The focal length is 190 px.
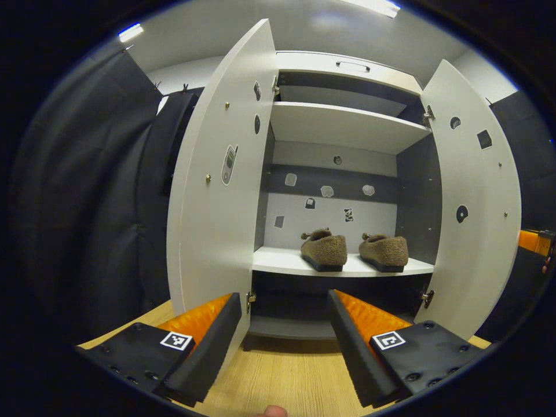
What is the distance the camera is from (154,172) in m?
0.821

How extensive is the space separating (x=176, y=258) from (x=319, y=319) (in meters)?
0.572

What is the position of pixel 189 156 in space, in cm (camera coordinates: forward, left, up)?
(14.2, 7.7, 5.2)

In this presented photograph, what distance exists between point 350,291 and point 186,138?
0.781m

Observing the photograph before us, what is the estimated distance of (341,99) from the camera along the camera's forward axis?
1.796 ft

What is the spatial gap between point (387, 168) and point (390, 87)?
1.201 feet

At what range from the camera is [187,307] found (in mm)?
138

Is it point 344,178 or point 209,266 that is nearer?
point 209,266

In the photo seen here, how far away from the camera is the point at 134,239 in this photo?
0.766m

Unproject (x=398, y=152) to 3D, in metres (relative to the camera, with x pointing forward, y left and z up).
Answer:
(0.607, -0.485, 0.261)

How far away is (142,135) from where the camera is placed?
784mm

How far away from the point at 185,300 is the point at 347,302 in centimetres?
14.1

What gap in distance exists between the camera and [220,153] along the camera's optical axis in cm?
19.8

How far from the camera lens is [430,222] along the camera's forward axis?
1.403 feet

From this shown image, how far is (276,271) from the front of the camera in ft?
1.320

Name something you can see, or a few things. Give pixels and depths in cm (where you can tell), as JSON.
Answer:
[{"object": "shoe cabinet", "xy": [341, 124], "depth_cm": 51.5}, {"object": "wooden floor", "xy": [285, 376]}]

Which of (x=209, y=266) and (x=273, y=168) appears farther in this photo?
(x=273, y=168)

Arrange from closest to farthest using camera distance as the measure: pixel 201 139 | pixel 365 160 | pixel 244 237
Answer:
1. pixel 201 139
2. pixel 244 237
3. pixel 365 160
